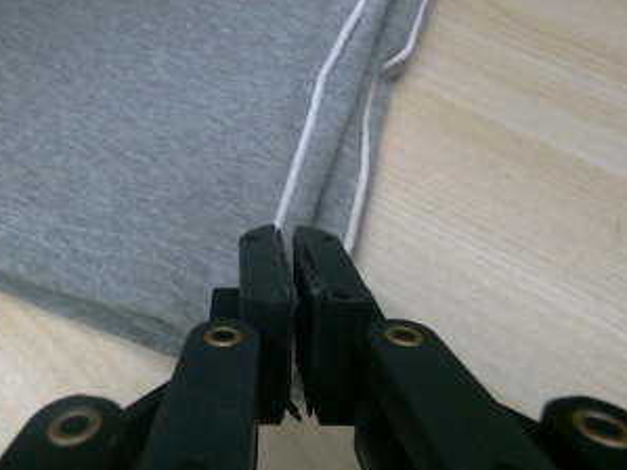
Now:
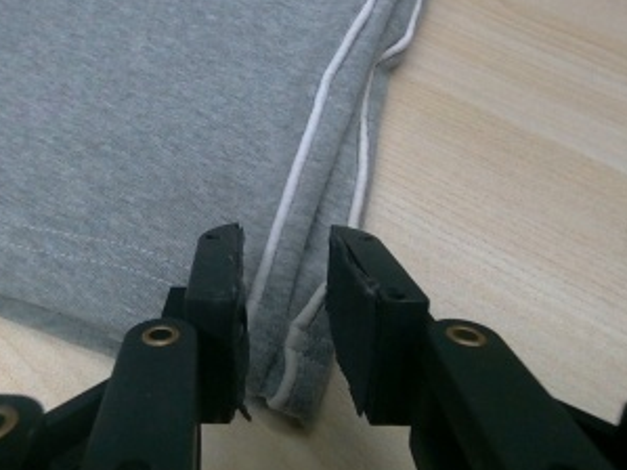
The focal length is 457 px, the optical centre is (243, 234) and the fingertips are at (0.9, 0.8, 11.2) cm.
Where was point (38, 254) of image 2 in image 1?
[70, 250]
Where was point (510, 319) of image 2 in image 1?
[502, 312]
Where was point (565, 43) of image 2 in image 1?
[562, 51]
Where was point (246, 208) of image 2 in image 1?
[255, 203]
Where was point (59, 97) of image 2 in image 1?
[87, 107]
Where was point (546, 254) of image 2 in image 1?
[538, 251]
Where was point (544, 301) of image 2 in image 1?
[535, 294]
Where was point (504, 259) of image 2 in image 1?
[498, 255]
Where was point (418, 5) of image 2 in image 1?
[419, 16]
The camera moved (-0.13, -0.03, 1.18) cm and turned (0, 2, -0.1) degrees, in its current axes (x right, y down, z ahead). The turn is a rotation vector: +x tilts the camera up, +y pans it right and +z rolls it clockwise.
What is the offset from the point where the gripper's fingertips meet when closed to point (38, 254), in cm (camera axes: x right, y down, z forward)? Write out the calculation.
In image 1: (70, 250)
Lens distortion: small
With the camera's turn undone = (70, 250) rotated by (0, -2, 0.1) degrees = (51, 250)
Parallax in x = 51 - 38 = 13 px
Pixels from centre = 51 - 243 = -192 px
Depth = (focal length * move right - pixels from centre * move ahead) / parallax = (457 * (-0.13) - (-192) * 1.18) / 13 = (-59.41 - (-226.56)) / 13 = 167.15 / 13 = 12.9 cm
Right of the camera = (x - centre x) * depth / focal length = (38 - 243) * 12.9 / 457 = -5.8 cm
Down from the camera = (y - centre y) * depth / focal length = (254 - 234) * 12.9 / 457 = 0.6 cm
From the fingertips = (right, down, depth) - fingertips = (-5.8, 0.6, 12.9) - (0.9, 0.8, 11.2) = (-6.7, -0.2, 1.7) cm
Between the fingers? no
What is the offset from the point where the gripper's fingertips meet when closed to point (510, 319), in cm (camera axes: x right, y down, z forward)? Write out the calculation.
In image 1: (502, 312)
Lens distortion: small
With the camera's turn undone = (502, 312) rotated by (0, -2, 0.1) degrees = (481, 311)
Parallax in x = 481 - 510 = -29 px
Pixels from centre = 481 - 243 = 238 px
Depth = (focal length * move right - pixels from centre * move ahead) / parallax = (457 * (-0.13) - 238 * 1.18) / (-29) = (-59.41 - 280.84) / (-29) = -340.25 / (-29) = 11.7 cm
Right of the camera = (x - centre x) * depth / focal length = (510 - 243) * 11.7 / 457 = 6.8 cm
Down from the camera = (y - centre y) * depth / focal length = (319 - 234) * 11.7 / 457 = 2.2 cm
From the fingertips = (right, down, depth) - fingertips = (6.8, 2.2, 11.7) - (0.9, 0.8, 11.2) = (5.9, 1.4, 0.5) cm
Between the fingers? no
